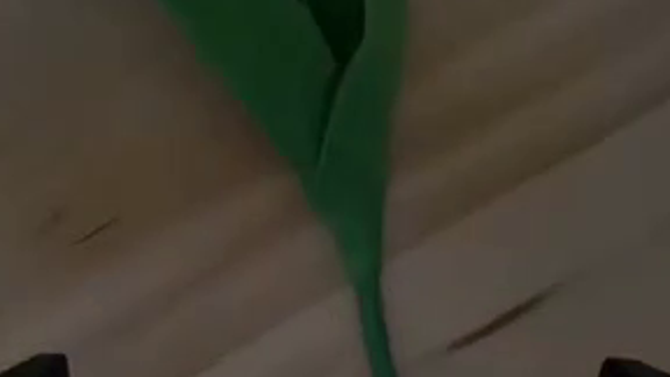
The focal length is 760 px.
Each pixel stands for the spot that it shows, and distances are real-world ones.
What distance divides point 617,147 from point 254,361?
77mm

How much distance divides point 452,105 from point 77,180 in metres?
0.066

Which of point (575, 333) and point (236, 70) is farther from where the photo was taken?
point (575, 333)

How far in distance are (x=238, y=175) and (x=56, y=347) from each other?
0.158 ft

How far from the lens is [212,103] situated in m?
0.129

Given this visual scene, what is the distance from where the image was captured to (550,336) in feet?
0.483

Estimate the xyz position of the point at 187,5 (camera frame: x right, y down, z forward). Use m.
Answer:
(-0.022, -0.027, 0.113)

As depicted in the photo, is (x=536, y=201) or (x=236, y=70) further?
(x=536, y=201)

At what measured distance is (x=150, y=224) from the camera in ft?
0.437

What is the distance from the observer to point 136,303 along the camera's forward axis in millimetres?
137

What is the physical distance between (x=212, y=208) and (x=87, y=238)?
0.023 meters

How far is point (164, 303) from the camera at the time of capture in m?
0.137

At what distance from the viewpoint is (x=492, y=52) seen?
0.132m

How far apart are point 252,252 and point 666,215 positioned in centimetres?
7.6

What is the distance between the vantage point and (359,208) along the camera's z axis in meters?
0.135

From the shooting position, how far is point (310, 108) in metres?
0.124

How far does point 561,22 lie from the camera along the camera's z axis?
13.3 cm

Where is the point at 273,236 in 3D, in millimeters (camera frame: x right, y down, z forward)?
(-11, 9, 136)

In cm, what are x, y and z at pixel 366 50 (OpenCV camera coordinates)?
(0.5, -2.2, 12.4)
